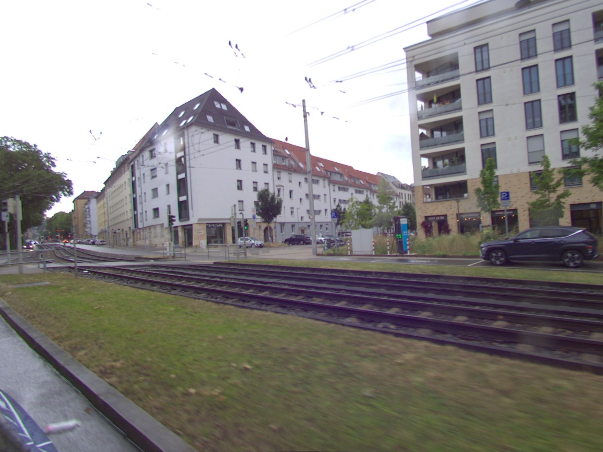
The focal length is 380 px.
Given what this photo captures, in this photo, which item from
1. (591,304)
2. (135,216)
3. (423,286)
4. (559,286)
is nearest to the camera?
(591,304)

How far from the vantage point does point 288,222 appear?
66.3 meters

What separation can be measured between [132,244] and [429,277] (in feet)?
237

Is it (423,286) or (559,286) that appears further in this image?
(423,286)

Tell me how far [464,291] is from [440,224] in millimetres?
27039

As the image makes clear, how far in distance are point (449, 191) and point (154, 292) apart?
34.6 meters

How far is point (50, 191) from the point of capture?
69.0 metres

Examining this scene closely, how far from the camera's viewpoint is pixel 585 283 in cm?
901

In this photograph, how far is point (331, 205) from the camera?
79.7 m

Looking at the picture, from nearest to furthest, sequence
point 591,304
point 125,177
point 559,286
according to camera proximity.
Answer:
point 591,304, point 559,286, point 125,177

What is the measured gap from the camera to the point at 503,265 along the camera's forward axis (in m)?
15.8

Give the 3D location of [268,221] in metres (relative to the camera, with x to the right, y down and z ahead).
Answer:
(-4.47, -0.59, 51.45)

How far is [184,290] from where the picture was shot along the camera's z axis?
40.5 feet

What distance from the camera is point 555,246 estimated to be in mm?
14538

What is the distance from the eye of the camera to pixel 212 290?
39.1 ft

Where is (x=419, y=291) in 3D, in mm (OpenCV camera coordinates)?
(2851, 1537, 8989)

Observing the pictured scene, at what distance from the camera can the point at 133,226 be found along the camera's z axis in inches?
2824

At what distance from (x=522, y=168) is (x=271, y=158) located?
40336 millimetres

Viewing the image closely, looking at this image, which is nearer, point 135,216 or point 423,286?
point 423,286

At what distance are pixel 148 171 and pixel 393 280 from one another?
57.7 m

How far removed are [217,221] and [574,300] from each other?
48.3 meters

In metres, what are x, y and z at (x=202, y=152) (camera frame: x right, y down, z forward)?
(-13.59, -9.80, 51.95)

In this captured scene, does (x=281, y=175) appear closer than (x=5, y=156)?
Yes
